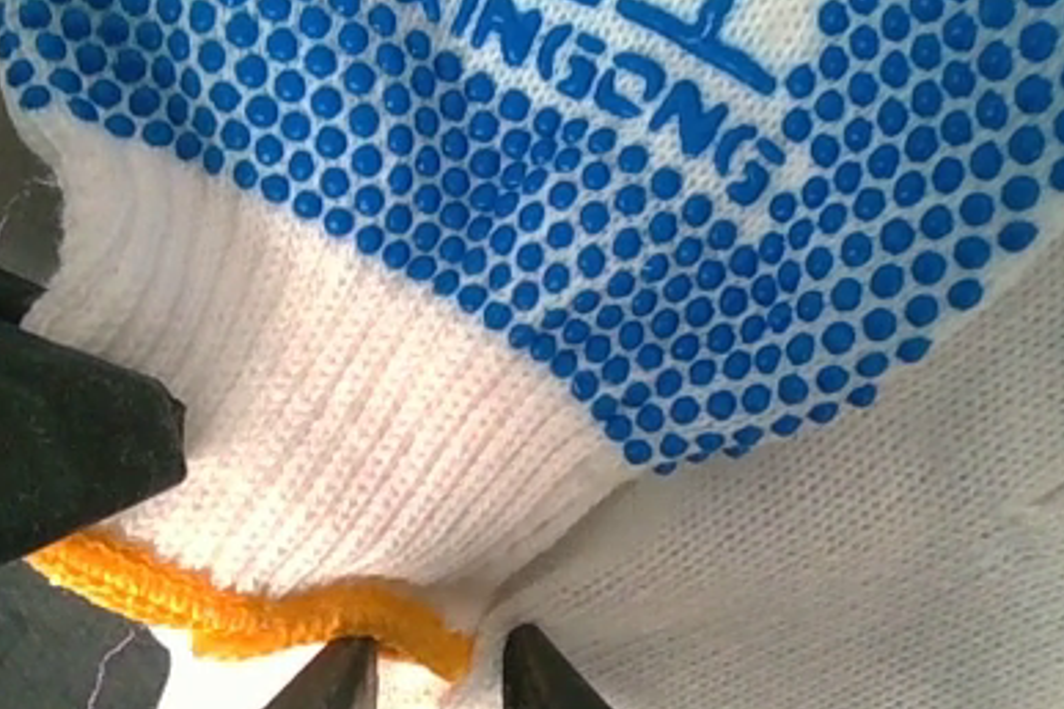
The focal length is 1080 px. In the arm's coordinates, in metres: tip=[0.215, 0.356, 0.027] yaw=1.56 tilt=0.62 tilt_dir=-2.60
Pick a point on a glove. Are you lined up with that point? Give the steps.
Glove: pixel (515, 174)
Going straight down, the gripper lands at: (440, 651)
Error right in the image ≈ 0.011 m
Error up in the image ≈ 0.063 m
Image right, in the arm's axes = (cos(yaw), sin(yaw)) = (cos(1.56), sin(1.56)) = (0.011, 1.000)
Image up, in the arm's axes = (-sin(yaw), cos(yaw)) = (-1.000, 0.011)
Move = error right * image right + error up * image up = 0.011 * (0.011, 1.000) + 0.063 * (-1.000, 0.011) = (-0.063, 0.012) m
Target = tip + move = (0.215, 0.356) + (-0.063, 0.012) = (0.152, 0.368) m
Distance to move = sqrt((-0.063)^2 + 0.012^2) = 0.064 m
Lined up (within 0.02 m)? 0.064 >= 0.02, so no
